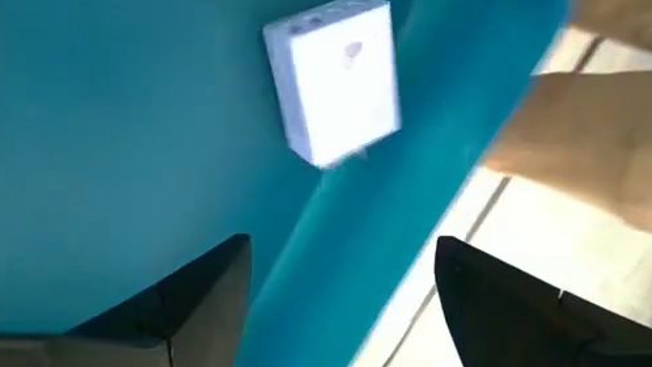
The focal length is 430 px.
Of point (477, 287) and point (344, 190), the one in front from the camera's view is point (477, 287).
A straight line from point (121, 9) to point (321, 1) would be 3.3 inches long.
The direct distance between point (477, 287) and point (344, 190) works out to 5.7 inches.
The estimated distance from point (255, 269) to point (542, 317) is 7.3 inches.
Of the two, point (321, 1) and point (121, 9), the farther is point (321, 1).
The camera's distance to point (255, 269) comes out to 9.2 inches.
Point (101, 177) lies at roughly 6.5 inches from the camera.
